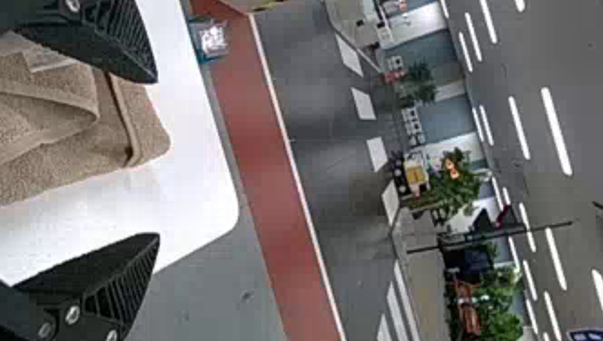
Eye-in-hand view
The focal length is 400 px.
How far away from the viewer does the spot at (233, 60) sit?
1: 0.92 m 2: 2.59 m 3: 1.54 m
2: 2.59 m
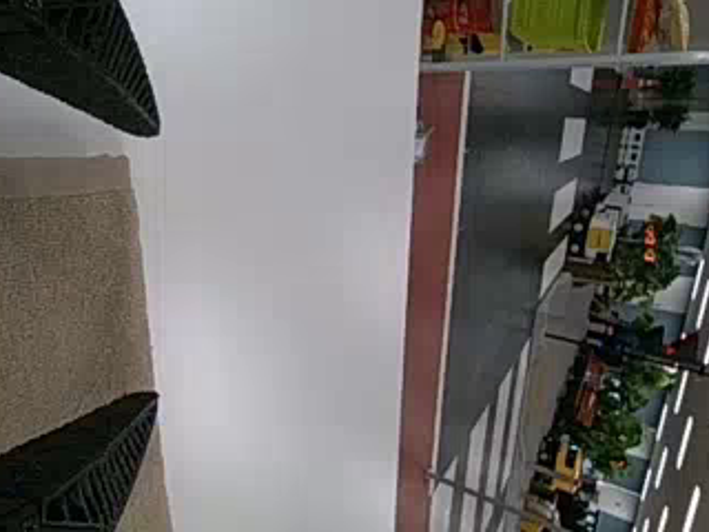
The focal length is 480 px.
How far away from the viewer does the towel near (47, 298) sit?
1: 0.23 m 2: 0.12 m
1: 0.23 m
